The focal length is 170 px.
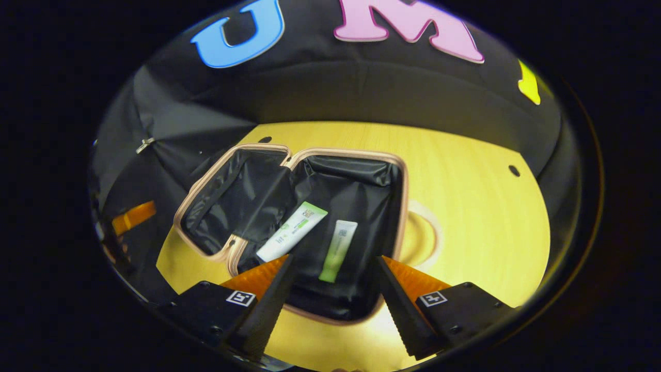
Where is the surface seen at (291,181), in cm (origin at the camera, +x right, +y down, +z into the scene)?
(-8.0, -2.2, 32.7)

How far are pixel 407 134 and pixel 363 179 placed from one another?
0.881ft

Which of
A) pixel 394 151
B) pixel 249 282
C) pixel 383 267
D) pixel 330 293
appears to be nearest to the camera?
pixel 249 282

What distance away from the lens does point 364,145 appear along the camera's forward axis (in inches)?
16.89

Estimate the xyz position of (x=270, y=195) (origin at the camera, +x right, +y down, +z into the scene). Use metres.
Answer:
(-0.105, 0.009, 0.275)

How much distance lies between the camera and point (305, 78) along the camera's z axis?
1.101 feet

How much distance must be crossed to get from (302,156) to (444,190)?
0.328 meters

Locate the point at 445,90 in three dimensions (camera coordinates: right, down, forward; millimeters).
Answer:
(296, -295, 270)

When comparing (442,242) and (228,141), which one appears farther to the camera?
(228,141)

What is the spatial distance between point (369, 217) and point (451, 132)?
44.0 centimetres

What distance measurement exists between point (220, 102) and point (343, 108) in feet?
1.445

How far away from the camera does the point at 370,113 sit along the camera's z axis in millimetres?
436

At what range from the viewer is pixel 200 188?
1.044 feet

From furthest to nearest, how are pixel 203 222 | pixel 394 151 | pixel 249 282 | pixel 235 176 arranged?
pixel 394 151, pixel 235 176, pixel 203 222, pixel 249 282

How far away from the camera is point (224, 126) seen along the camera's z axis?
0.510 metres

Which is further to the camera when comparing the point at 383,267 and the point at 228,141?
the point at 228,141

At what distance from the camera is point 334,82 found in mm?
345

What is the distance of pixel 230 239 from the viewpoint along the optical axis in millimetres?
215

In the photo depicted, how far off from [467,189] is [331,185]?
1.066 feet

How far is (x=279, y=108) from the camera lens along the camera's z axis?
18.28 inches

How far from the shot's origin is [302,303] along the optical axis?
0.578 ft

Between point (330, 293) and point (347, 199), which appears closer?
point (330, 293)

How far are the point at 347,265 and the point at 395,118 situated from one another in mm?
459
